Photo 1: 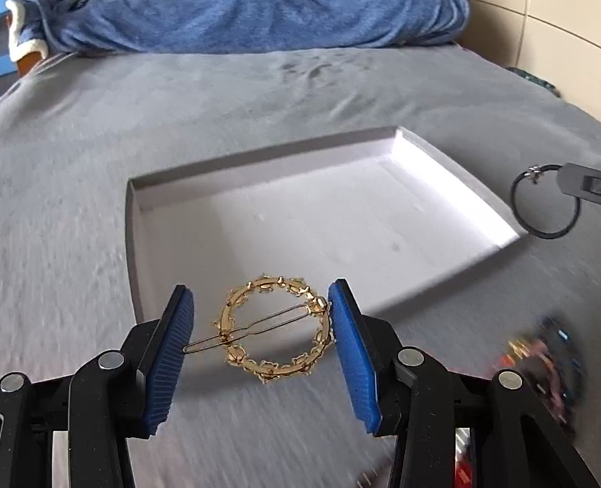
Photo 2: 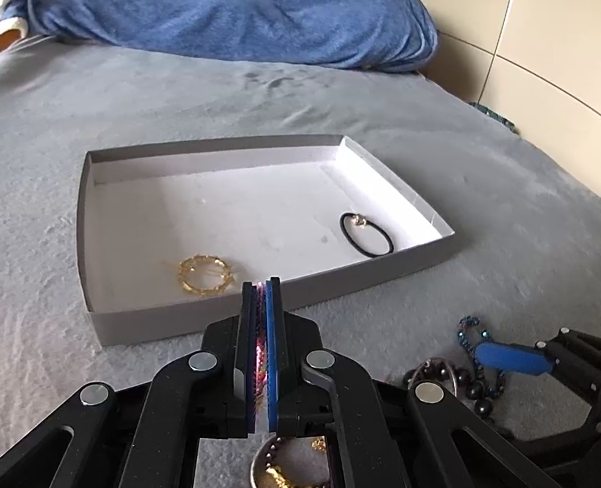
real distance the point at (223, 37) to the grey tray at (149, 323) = 34 inches.
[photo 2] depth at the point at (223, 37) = 32 inches.
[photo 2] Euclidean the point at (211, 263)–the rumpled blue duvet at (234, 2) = 35 inches.
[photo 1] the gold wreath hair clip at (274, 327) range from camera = 8 inches.
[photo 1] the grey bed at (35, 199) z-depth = 11 inches.
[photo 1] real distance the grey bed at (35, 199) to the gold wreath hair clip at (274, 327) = 11 inches.
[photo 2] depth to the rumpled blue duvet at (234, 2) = 31 inches.
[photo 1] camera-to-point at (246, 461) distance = 6 inches.
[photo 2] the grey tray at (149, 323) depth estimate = 7 inches.
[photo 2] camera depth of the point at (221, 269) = 10 inches.
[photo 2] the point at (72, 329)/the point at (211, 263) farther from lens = The point at (211, 263).
